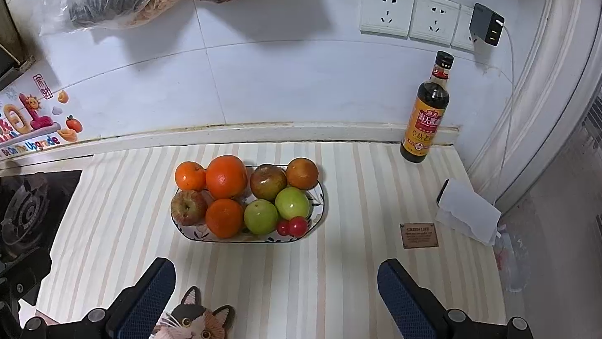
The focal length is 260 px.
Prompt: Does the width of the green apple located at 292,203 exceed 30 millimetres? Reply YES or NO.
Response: YES.

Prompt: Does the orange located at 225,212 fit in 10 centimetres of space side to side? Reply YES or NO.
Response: YES.

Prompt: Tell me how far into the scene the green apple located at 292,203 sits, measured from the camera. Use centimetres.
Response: Approx. 40.9 centimetres.

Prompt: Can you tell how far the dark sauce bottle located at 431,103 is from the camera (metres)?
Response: Approx. 0.381 metres.

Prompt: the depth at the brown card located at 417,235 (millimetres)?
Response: Approx. 410 millimetres.

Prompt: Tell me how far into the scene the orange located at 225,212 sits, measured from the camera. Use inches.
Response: Approx. 15.9 inches.

